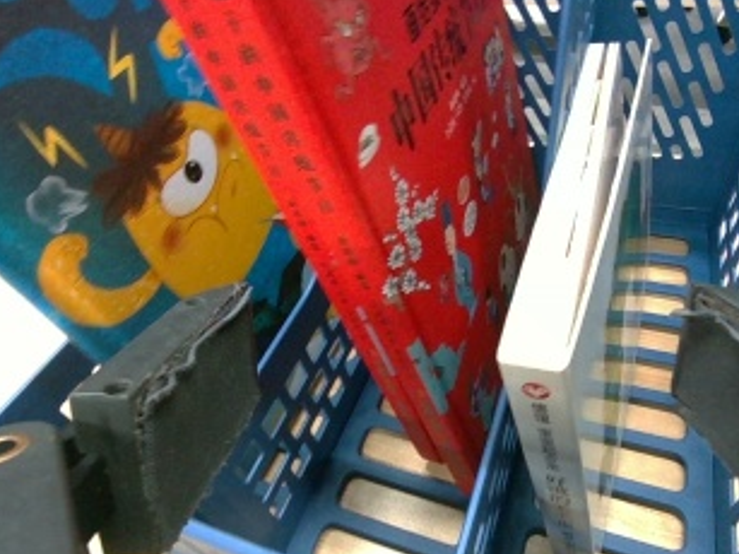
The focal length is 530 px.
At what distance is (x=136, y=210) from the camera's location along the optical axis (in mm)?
189

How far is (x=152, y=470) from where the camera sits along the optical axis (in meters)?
0.07

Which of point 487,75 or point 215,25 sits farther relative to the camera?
point 487,75

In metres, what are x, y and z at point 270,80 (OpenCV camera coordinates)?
(-0.018, -0.037, 0.100)

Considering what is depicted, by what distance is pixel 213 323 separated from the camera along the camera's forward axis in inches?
3.32

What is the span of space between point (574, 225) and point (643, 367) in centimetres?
14.5

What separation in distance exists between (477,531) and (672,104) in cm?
23.1

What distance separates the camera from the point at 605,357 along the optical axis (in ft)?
0.50

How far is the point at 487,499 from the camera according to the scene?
0.16 metres

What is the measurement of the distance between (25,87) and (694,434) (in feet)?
0.91

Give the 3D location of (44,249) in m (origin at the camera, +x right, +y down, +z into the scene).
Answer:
(-0.097, -0.008, 0.166)

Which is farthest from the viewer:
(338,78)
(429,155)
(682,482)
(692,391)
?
(682,482)

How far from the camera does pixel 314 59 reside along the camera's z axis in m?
0.10

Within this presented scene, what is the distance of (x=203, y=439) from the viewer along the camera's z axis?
0.08m

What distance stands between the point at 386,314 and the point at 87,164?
109mm

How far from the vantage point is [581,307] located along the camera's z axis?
0.12 m

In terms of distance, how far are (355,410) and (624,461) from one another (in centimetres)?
12.6

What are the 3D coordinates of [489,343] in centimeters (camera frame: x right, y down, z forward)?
(5.0, 2.7, 21.2)

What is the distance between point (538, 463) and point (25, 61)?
0.18 m

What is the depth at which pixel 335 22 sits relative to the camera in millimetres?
112

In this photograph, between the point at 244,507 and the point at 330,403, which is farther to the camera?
the point at 330,403

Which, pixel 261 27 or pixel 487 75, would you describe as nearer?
pixel 261 27

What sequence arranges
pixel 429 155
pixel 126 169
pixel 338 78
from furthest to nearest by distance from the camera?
pixel 126 169
pixel 429 155
pixel 338 78
